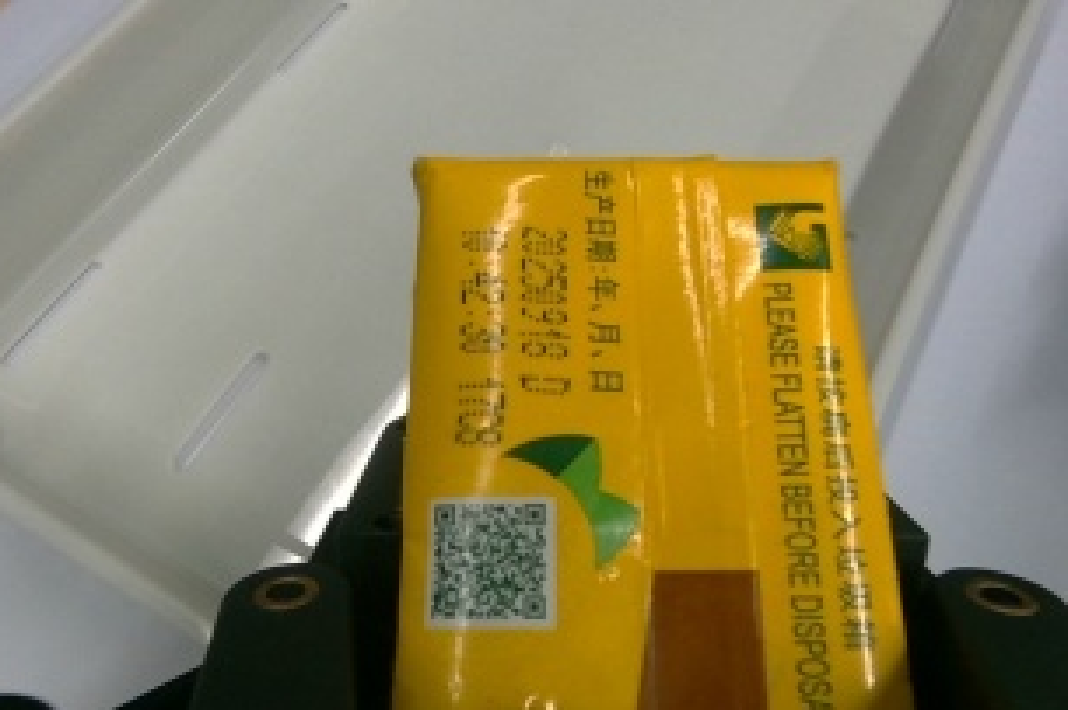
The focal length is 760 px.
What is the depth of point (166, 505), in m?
0.181
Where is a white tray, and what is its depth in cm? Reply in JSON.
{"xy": [110, 327], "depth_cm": 19.9}
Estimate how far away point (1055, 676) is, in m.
0.060
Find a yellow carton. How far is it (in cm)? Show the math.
Location: (656, 673)
Opposite edges: (407, 498), (884, 498)
Size in pixels = 884 - 407 = 477 px
Physical size ≈ 4.6 cm
Depth = focal length × physical size / size in pixels = 760 × 4.6 / 477 = 7.3 cm
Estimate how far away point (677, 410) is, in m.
0.075
